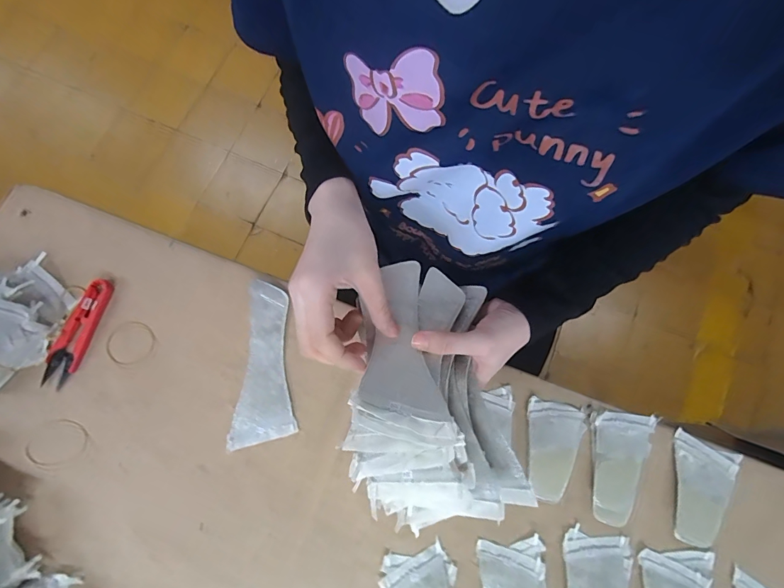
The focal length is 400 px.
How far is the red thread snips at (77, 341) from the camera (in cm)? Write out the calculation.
Endpoints: (99, 278), (41, 386)
Physical size ≈ 12.7 cm
Apparent size = √((99 - 41)² + (386 - 278)²) = 123 px
Distance from the camera = focal length × physical size / apparent size = 400 × 12.7 / 123 = 41.3 cm
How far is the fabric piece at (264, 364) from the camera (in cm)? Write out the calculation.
Endpoints: (263, 279), (238, 449)
Physical size ≈ 17.9 cm
Apparent size = √((263 - 238)² + (449 - 279)²) = 172 px
Distance from the camera = focal length × physical size / apparent size = 400 × 17.9 / 172 = 41.6 cm
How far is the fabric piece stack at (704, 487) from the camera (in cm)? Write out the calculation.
Endpoints: (709, 443), (682, 542)
Physical size ≈ 10.1 cm
Apparent size = √((709 - 682)² + (542 - 443)²) = 103 px
Distance from the camera = focal length × physical size / apparent size = 400 × 10.1 / 103 = 39.2 cm
